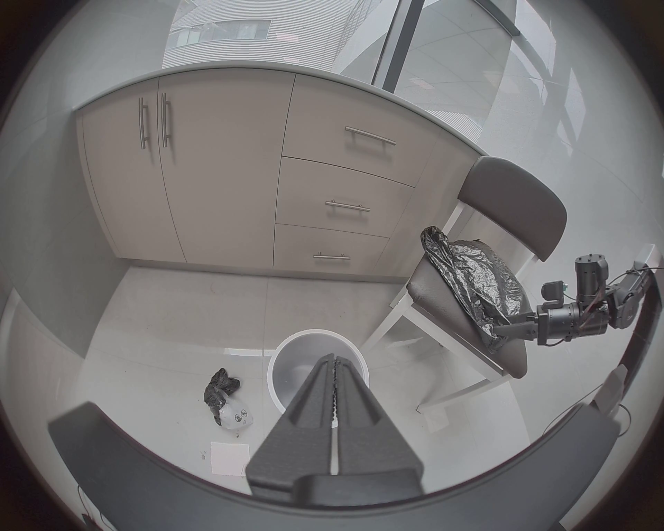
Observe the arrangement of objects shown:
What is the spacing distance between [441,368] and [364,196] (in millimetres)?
823

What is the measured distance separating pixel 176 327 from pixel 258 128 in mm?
737

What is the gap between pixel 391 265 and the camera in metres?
0.838

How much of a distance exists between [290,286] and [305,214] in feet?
1.253

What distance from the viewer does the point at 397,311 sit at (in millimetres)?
419

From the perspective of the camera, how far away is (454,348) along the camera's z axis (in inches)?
13.72

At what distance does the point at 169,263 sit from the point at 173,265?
20mm

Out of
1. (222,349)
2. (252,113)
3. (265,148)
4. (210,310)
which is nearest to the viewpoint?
(252,113)

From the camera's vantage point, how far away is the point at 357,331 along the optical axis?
744 mm

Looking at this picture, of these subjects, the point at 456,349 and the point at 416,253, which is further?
the point at 416,253

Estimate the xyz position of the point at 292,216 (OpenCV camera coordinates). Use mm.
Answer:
(-133, -165, 577)

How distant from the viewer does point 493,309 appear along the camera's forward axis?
0.289m

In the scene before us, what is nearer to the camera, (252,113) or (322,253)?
(252,113)

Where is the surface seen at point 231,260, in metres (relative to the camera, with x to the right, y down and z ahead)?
(-0.399, -0.023, 0.659)

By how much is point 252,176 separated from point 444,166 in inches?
24.84

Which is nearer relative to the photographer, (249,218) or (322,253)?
(249,218)

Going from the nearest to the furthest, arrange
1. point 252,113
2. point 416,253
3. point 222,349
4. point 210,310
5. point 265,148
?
point 252,113 → point 265,148 → point 222,349 → point 210,310 → point 416,253

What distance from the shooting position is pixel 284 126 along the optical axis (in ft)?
1.250

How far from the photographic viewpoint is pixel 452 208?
0.647m

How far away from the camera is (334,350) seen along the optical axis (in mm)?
458

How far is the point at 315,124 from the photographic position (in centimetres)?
38.9

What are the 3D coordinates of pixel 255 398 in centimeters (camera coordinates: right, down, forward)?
(-24.3, 42.1, 46.0)

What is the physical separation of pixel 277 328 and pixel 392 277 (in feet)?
2.077
